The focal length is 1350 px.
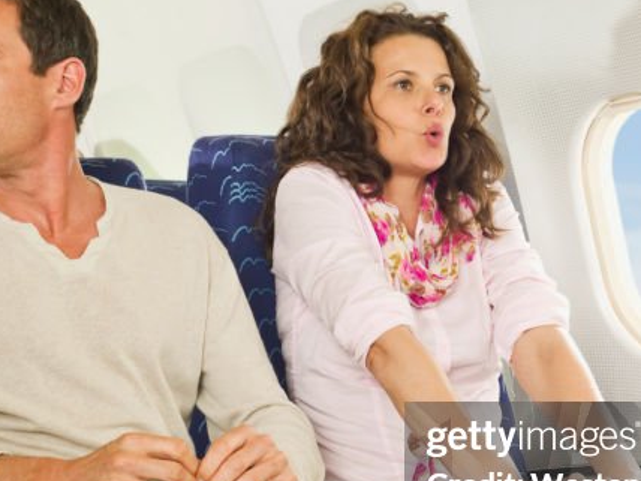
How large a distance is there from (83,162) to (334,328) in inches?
23.4

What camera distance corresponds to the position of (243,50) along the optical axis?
515 cm

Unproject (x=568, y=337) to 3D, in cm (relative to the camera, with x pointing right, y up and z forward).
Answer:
(52, -20, 284)

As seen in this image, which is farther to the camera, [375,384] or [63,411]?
[375,384]

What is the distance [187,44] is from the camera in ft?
18.0

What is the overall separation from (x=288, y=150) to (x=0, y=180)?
2.43ft

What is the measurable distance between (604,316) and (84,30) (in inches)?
74.7

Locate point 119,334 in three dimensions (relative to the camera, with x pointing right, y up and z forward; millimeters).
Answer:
(-334, -156, 2216)

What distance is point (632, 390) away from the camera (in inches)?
145

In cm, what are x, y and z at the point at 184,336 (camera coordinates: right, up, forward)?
(-23, -17, 232)

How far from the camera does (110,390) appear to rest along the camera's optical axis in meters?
2.18

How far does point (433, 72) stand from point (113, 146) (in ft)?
13.0

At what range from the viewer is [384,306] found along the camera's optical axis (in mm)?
2531

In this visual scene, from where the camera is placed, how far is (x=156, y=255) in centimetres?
234

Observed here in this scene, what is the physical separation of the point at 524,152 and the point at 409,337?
146 centimetres

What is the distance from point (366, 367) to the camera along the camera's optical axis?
8.48 ft

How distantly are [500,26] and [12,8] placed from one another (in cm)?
175

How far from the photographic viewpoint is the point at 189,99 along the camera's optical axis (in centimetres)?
578

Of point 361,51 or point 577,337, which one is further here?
point 577,337

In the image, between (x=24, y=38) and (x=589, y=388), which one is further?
(x=589, y=388)

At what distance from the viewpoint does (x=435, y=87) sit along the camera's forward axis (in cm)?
295

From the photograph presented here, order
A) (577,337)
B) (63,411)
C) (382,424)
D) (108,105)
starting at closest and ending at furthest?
(63,411), (382,424), (577,337), (108,105)

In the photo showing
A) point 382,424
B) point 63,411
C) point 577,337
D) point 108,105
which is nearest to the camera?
point 63,411
